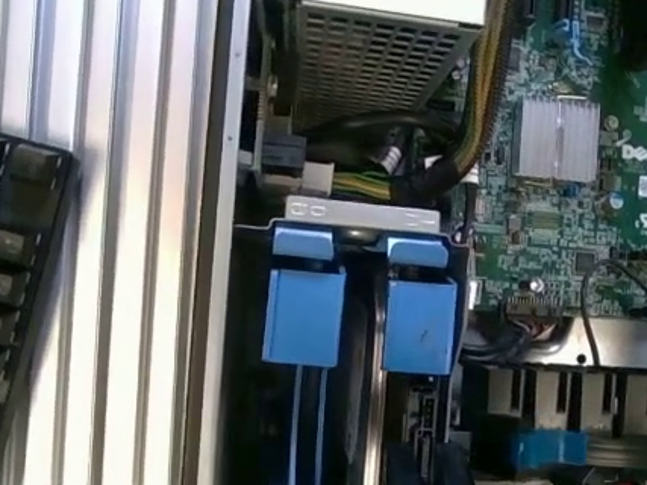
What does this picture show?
The inside of an open computer chassis with a circuit board, bundled cables, a perforated metal box and two blue plastic latches, beside a ribbed metal surface with part of a keyboard on it.
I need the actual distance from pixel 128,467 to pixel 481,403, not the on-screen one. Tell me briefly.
Roughly 19.6 cm in a straight line.
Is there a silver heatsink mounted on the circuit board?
Yes, there is.
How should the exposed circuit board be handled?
By its edges, with power off and static protection.
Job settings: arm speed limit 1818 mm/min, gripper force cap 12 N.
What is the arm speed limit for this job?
1818 mm/min
